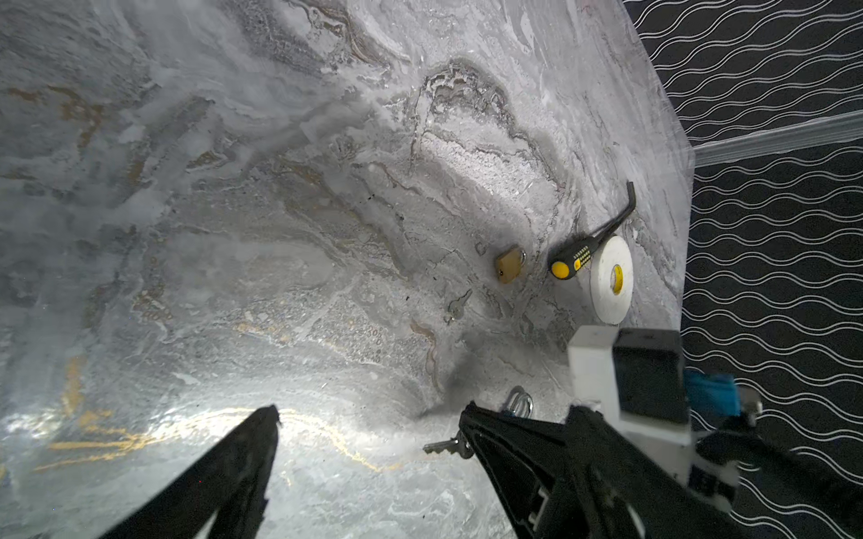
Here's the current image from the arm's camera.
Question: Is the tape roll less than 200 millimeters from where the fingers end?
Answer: No.

